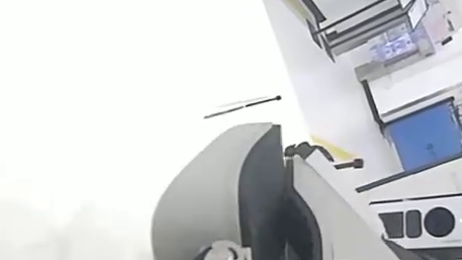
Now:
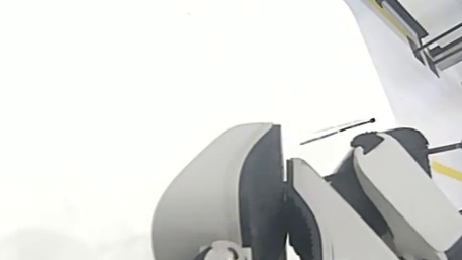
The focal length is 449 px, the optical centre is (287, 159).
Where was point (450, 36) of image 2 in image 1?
[346, 23]
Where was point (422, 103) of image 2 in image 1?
[319, 86]
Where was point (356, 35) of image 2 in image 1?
[262, 10]
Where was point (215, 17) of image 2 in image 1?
out of view
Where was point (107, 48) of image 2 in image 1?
out of view
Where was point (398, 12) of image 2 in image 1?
out of view
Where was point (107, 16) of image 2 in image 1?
out of view
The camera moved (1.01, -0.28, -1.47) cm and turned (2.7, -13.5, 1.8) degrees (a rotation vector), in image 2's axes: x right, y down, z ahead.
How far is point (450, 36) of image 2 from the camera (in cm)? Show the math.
In image 1: (346, 23)
Lens distortion: small
With the camera's turn undone = (346, 23) rotated by (-2.7, 13.5, -1.8) degrees = (453, 35)
Disparity in x = 453 − 450 = 3 px, too small to triangulate
Depth ≈ 384.9 cm
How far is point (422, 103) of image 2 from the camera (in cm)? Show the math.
In image 1: (319, 86)
Lens distortion: small
With the camera's turn undone = (319, 86) rotated by (-2.7, 13.5, -1.8) degrees = (427, 102)
Disparity in x = 427 − 422 = 5 px, too small to triangulate
Depth ≈ 332.5 cm
